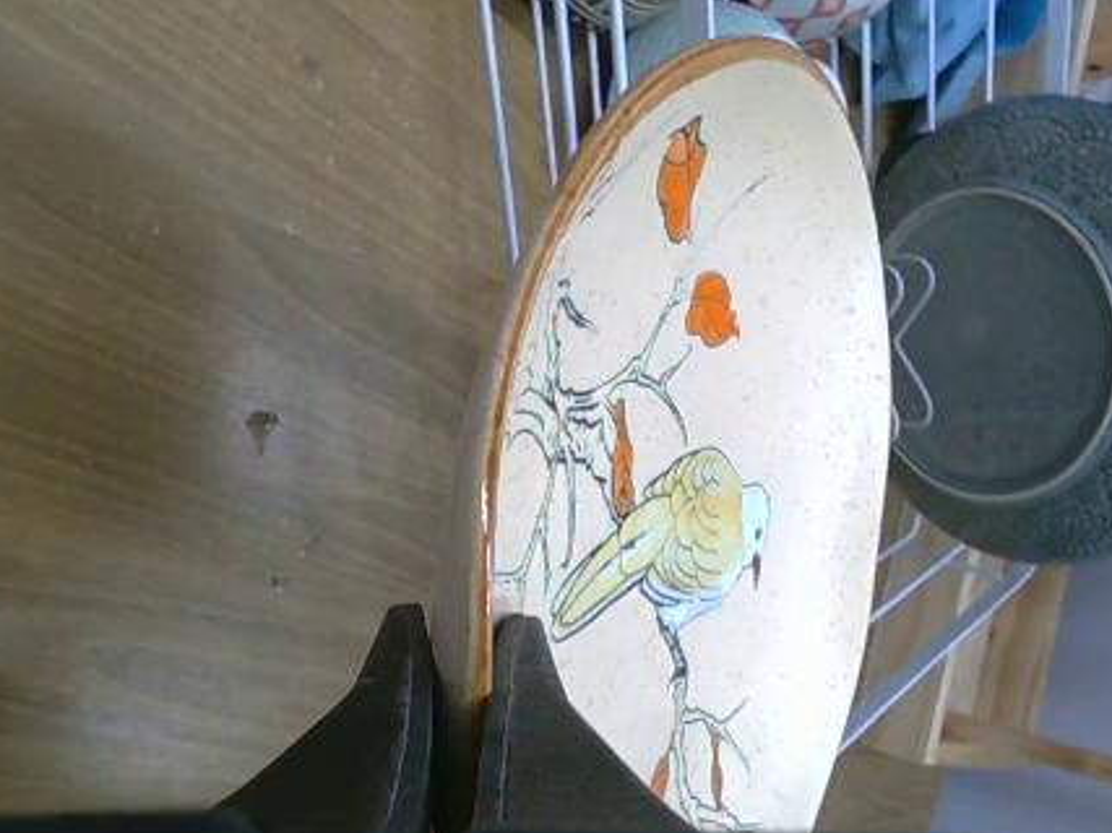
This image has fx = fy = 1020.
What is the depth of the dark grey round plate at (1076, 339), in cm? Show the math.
Real span ≈ 19.8 cm
Edges: (1055, 98), (1082, 556)
Span in the image = sqrt((1082 - 1055)^2 + (556 - 98)^2) = 459 px
Distance from the camera = focal length * real span / span in the image = 1020 * 19.8 / 459 = 44.0 cm
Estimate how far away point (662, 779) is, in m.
0.21
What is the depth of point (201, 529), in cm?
31.5
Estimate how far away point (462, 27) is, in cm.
36.1
